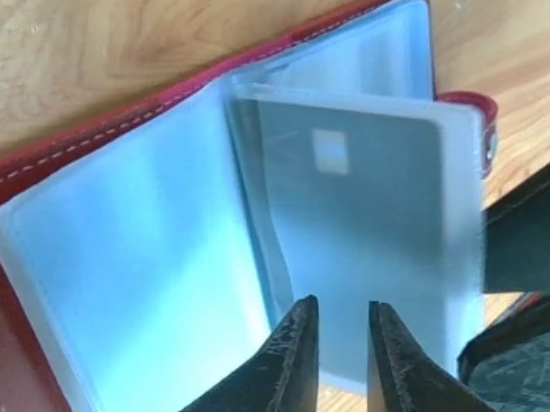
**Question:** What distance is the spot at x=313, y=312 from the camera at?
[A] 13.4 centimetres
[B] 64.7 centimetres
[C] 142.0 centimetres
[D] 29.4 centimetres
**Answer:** A

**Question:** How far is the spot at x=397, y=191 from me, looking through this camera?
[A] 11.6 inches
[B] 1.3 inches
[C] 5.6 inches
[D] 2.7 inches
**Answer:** C

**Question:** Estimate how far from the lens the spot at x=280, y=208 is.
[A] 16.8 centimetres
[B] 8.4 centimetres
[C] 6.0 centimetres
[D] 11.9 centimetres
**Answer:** A

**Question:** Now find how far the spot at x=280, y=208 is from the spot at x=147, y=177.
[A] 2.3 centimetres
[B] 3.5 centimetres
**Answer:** B

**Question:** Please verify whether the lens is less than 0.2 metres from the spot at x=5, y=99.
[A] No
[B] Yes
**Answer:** B

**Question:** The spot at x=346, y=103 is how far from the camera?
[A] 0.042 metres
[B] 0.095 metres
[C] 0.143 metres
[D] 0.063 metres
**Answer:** C

